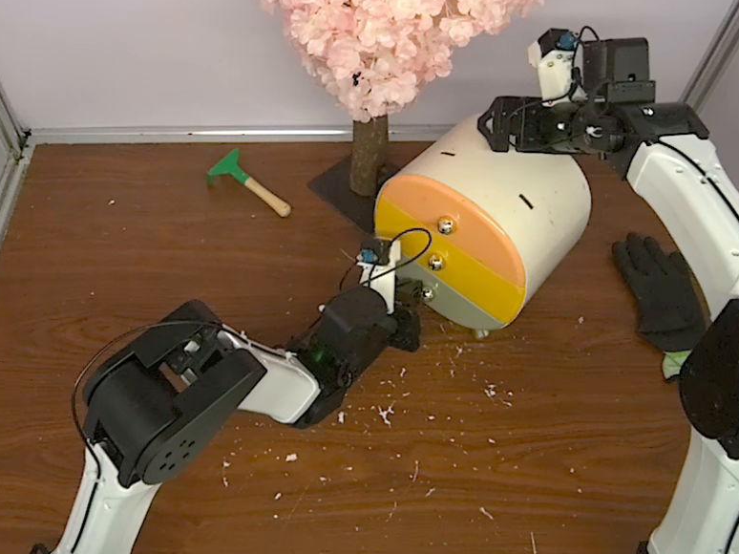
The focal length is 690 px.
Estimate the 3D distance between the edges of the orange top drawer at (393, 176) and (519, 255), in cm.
19.3
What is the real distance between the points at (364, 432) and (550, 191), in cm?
38.4
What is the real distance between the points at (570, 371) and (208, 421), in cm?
60.8
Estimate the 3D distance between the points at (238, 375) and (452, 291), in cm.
44.9
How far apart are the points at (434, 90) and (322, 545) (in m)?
0.57
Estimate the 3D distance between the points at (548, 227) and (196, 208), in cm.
55.6
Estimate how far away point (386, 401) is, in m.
0.92
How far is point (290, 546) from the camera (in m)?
0.81
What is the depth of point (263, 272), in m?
1.05
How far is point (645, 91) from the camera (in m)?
0.70
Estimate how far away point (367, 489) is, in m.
0.85
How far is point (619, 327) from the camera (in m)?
0.99
